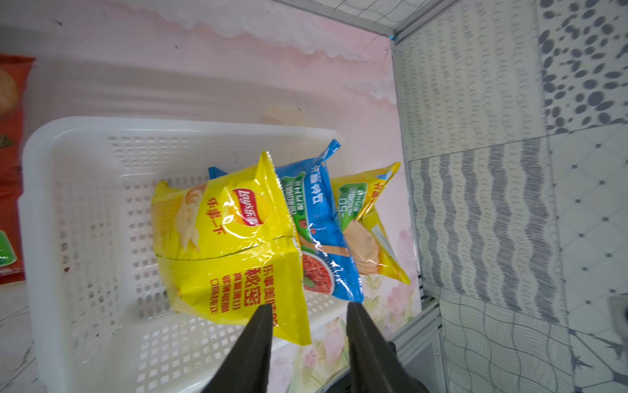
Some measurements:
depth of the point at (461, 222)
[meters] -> 0.57 m
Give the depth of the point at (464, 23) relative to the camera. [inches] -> 20 in
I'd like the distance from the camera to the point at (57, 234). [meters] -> 0.19 m
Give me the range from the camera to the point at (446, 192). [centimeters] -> 59 cm
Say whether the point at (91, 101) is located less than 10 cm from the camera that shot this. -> no
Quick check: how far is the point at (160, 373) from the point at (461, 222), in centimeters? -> 65 cm
